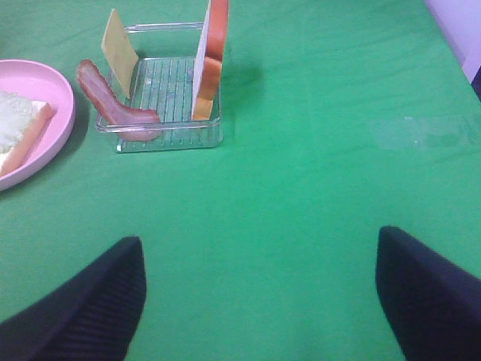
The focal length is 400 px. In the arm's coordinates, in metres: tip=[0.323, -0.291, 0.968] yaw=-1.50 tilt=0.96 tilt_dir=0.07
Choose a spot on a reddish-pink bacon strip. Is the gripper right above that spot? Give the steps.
Reddish-pink bacon strip: at (94, 86)
Spot straight below the gripper: below the picture
Error right in the picture ≈ -0.163 m
Error up in the picture ≈ 0.258 m
Picture right, in the arm's axes = (cos(yaw), sin(yaw)) = (cos(-1.50), sin(-1.50)) = (0.071, -0.997)
Picture up, in the arm's axes = (-sin(yaw), cos(yaw)) = (0.997, 0.071)
Move = error right · picture right + error up · picture up = -0.163 · (0.071, -0.997) + 0.258 · (0.997, 0.071) = (0.246, 0.181) m
Target = tip + move = (0.323, -0.291) + (0.246, 0.181) = (0.569, -0.110) m
Length of the move = √(0.246² + 0.181²) = 0.305 m
Lined up (within 0.02 m)? 0.305 ≥ 0.02, so no
